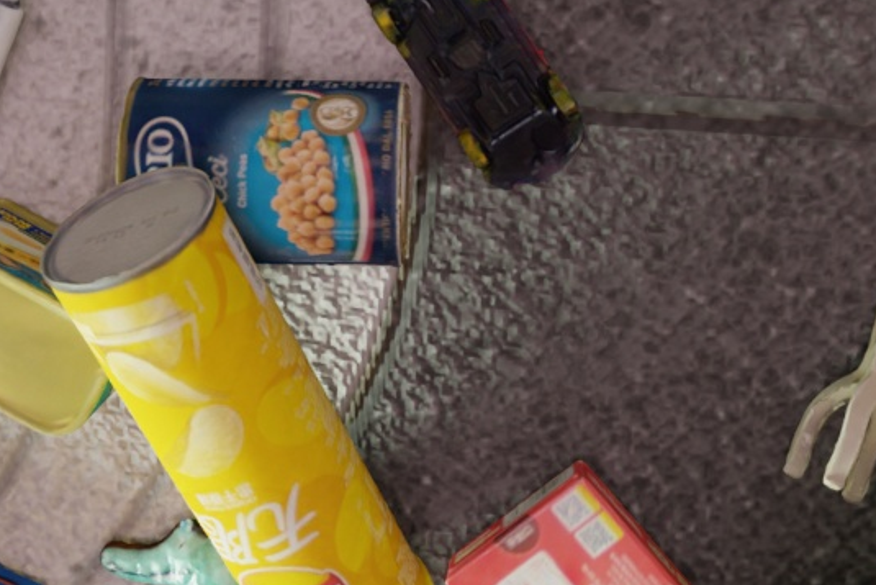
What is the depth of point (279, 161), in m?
0.562
